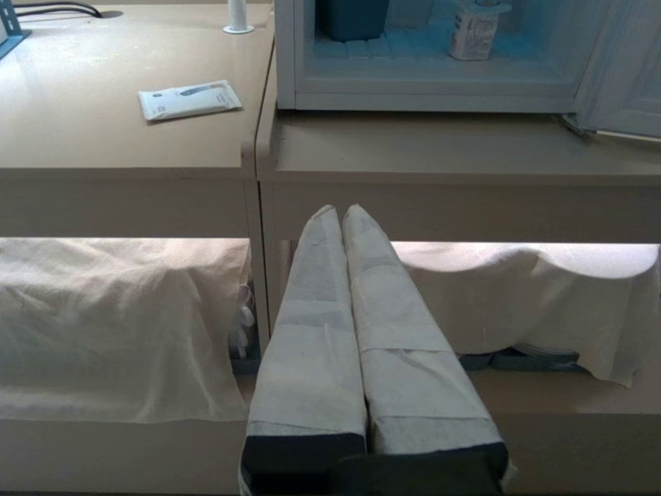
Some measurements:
<question>Is the point at x=40, y=1 farther from the camera than the point at x=11, y=47? Return JSON.</question>
<answer>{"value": true}</answer>
<question>How far is the point at x=515, y=219 from where the picture was taken (cm)? Return JSON.</question>
<answer>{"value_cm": 57.0}</answer>
<question>If I'm looking through this camera, how far away is the point at x=430, y=135 (cm)? Return JSON.</question>
<answer>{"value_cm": 57.5}</answer>
<question>Find the depth of the point at x=204, y=194. Answer in cm. Return JSON.</question>
<answer>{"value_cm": 53.0}</answer>
<question>Which of the point at x=7, y=372 and the point at x=536, y=135 is at the greater distance from the camera? Return JSON.</question>
<answer>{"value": "point at x=7, y=372"}</answer>
<question>What distance is there between the point at x=40, y=1 and the point at x=11, y=47 (cm)? Return JSON.</question>
<answer>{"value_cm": 26.0}</answer>
<question>What's the distance between the point at x=204, y=194 and the point at x=515, y=219 (cm)? Return JSON.</question>
<answer>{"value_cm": 35.4}</answer>
